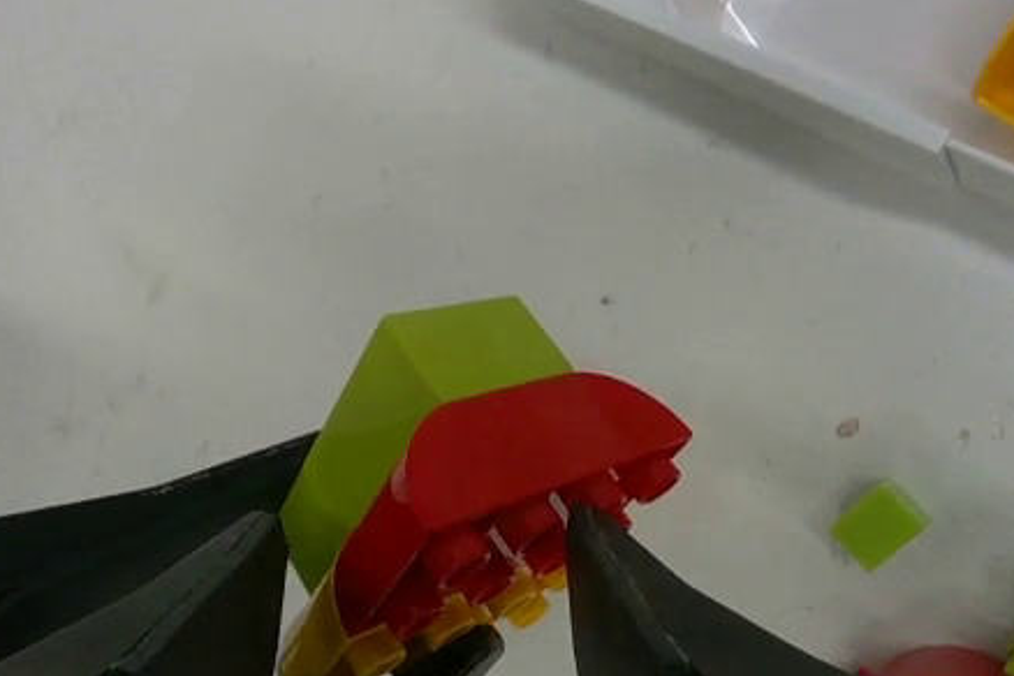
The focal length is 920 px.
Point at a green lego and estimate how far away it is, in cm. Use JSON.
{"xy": [880, 519], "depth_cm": 19.9}
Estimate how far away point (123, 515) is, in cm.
16.3
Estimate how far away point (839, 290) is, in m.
0.216
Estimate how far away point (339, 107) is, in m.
0.298
